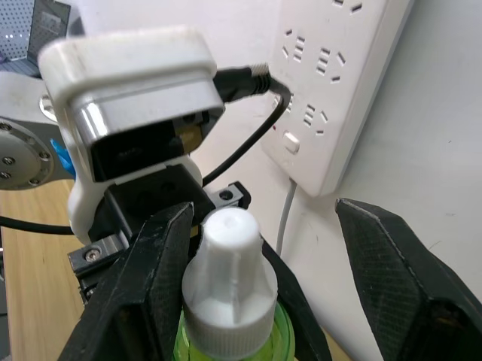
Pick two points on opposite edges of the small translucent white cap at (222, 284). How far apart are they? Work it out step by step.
Physical size ≈ 2.8 cm
Endpoints: (182, 284), (276, 284)
Size in the image = 276 − 182 = 94 px
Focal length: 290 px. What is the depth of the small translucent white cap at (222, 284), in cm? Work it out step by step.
Distance = focal length × physical size / size in the image = 290 × 2.8 / 94 = 8.6 cm
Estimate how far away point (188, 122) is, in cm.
9.7
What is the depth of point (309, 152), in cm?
24.0
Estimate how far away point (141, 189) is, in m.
0.127
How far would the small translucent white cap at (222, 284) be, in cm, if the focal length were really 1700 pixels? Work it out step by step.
Distance = focal length × physical size / size in the image = 1700 × 2.8 / 94 = 50.6 cm
